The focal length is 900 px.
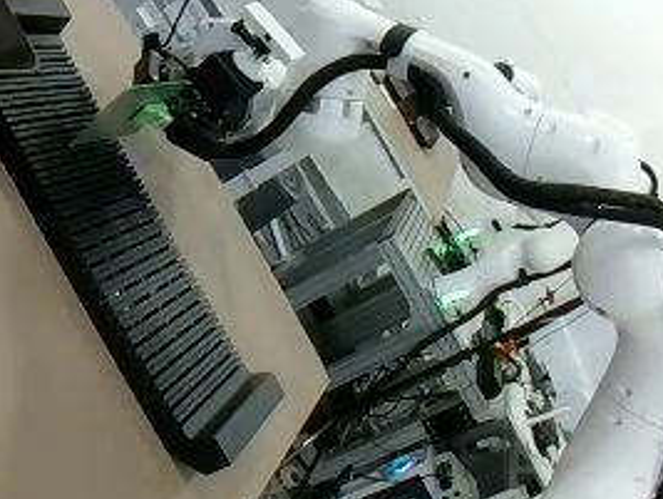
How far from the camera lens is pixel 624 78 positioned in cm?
410.8

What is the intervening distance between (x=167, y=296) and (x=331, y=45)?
0.30m

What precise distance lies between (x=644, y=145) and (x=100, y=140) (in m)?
3.76

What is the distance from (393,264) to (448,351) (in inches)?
12.30

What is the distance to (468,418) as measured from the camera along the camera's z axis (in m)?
2.77

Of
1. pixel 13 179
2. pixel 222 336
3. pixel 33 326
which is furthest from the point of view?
pixel 222 336

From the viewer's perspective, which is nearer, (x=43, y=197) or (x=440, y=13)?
(x=43, y=197)

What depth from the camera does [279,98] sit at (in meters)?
0.94

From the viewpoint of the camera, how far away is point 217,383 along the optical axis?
84.1 centimetres

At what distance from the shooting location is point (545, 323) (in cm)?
288.7

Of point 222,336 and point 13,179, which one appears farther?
point 222,336

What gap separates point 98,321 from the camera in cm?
74.8

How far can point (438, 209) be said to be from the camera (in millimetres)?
2928

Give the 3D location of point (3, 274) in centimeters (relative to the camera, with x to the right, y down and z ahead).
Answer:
(-25.3, 1.8, 66.5)

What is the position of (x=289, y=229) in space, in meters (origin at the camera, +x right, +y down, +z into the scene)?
(-0.148, -0.071, 3.205)

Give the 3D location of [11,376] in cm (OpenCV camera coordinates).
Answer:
(-23.1, 9.1, 61.8)

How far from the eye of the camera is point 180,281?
0.88 m

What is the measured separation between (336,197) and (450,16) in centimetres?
118.0

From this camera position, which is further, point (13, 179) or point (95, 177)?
point (95, 177)

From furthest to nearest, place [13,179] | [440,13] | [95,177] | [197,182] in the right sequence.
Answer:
1. [440,13]
2. [197,182]
3. [95,177]
4. [13,179]

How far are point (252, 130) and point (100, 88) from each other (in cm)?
17.3

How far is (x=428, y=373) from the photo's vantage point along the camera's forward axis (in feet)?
8.39

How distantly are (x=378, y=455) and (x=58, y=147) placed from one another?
7.448 ft
